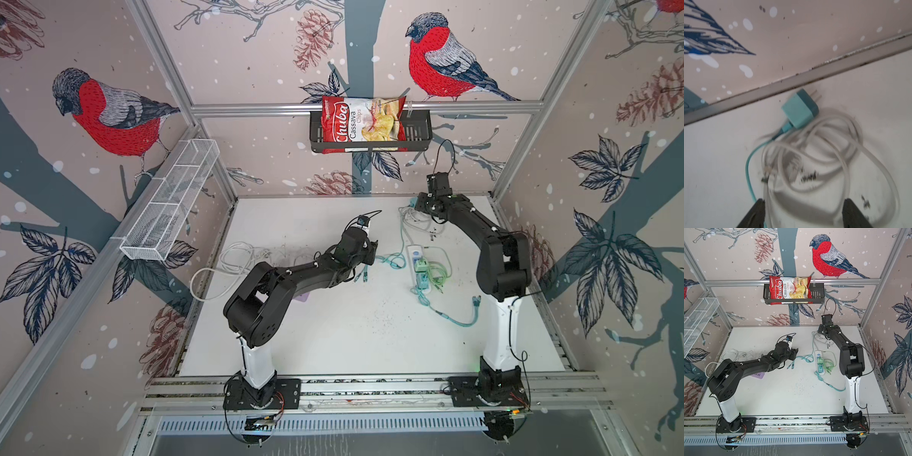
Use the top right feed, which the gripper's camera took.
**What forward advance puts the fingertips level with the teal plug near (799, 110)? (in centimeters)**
13.4 cm.

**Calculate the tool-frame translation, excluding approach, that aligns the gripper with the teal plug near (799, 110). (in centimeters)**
0.4 cm left, 1.1 cm up.

